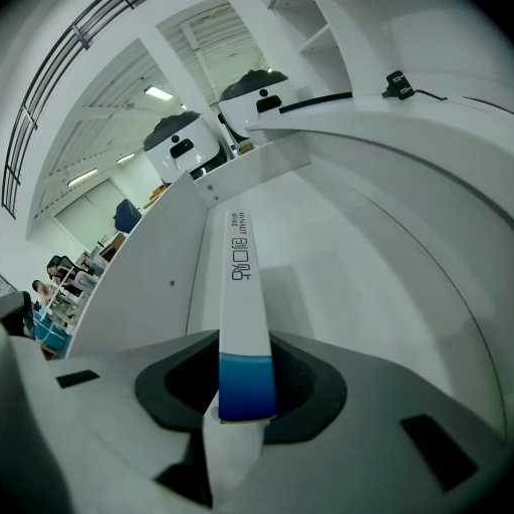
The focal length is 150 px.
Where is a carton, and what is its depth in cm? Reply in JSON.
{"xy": [238, 291], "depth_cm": 9.9}
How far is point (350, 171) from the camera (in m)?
0.184
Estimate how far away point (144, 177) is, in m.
4.730
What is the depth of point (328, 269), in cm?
14.3
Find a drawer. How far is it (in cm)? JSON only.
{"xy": [363, 281], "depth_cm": 11.8}
